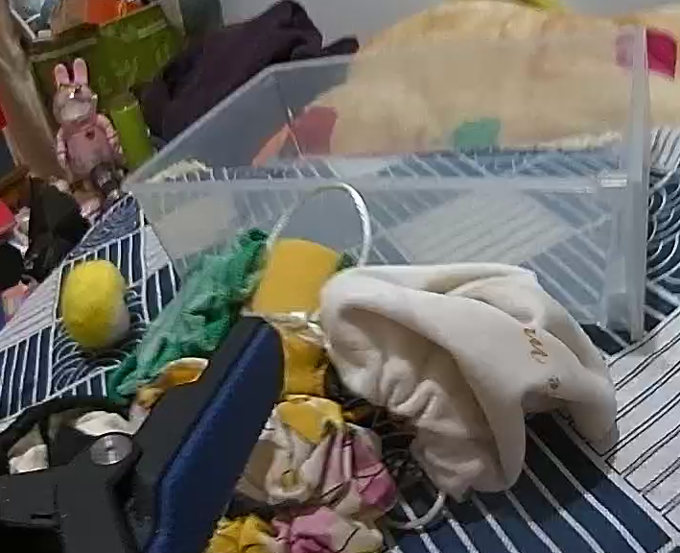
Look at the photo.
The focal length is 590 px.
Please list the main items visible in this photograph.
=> Clear plastic bin, cream fabric item, green cloth, patterned fabric, yellow ball, pink rabbit figure
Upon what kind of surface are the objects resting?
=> A navy and white patterned fabric
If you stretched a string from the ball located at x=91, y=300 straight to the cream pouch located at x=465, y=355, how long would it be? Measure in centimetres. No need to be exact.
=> 23
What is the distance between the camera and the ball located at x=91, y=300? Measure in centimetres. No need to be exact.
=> 30
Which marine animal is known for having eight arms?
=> The octopus
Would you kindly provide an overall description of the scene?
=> Several soft fabric items in cream, green, yellow and pink are gathered in front of a clear plastic bin, with a round yellow object to the left. A black and blue gripper reaches in from the lower left. In the background are a beige blanket, a dark cloth and a pink rabbit figure.
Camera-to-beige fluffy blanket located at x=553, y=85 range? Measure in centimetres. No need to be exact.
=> 32
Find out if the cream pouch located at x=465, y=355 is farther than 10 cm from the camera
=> Yes.
